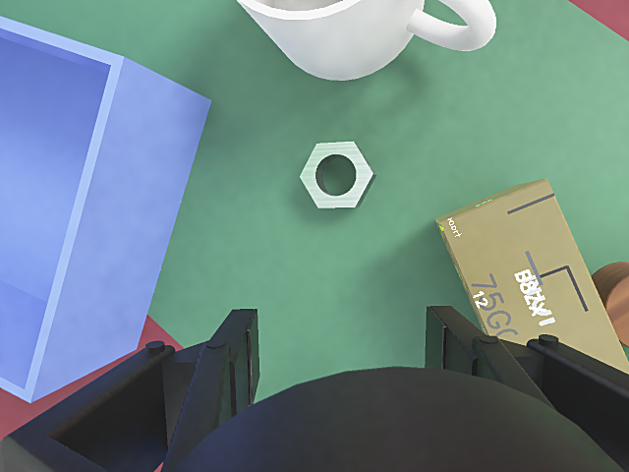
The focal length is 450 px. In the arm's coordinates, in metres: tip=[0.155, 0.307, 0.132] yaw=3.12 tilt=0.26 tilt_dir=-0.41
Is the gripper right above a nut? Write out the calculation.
Nut: pixel (318, 167)
Where the gripper would land: (371, 290)
Gap right in the image ≈ -0.024 m
Gap up in the image ≈ 0.065 m
Image right, in the arm's axes = (cos(yaw), sin(yaw)) = (cos(3.12), sin(3.12)) = (-1.000, 0.022)
Image up, in the arm's axes = (-sin(yaw), cos(yaw)) = (-0.022, -1.000)
Move = gap right * image right + gap up * image up = -0.024 * (-1.000, 0.022) + 0.065 * (-0.022, -1.000) = (0.023, -0.066) m
Target = tip + move = (0.155, 0.307) + (0.023, -0.066) = (0.178, 0.241) m
Distance to move = sqrt(0.023^2 + (-0.066)^2) = 0.070 m
Lined up (within 0.02 m)? 0.070 >= 0.02, so no
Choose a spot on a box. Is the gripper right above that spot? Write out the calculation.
Box: pixel (529, 272)
Where the gripper would land: (371, 290)
Gap right in the image ≈ 0.065 m
Gap up in the image ≈ 0.019 m
Image right, in the arm's axes = (cos(yaw), sin(yaw)) = (cos(3.12), sin(3.12)) = (-1.000, 0.022)
Image up, in the arm's axes = (-sin(yaw), cos(yaw)) = (-0.022, -1.000)
Move = gap right * image right + gap up * image up = 0.065 * (-1.000, 0.022) + 0.019 * (-0.022, -1.000) = (-0.065, -0.018) m
Target = tip + move = (0.155, 0.307) + (-0.065, -0.018) = (0.090, 0.289) m
Distance to move = sqrt((-0.065)^2 + (-0.018)^2) = 0.067 m
Lined up (within 0.02 m)? 0.067 >= 0.02, so no
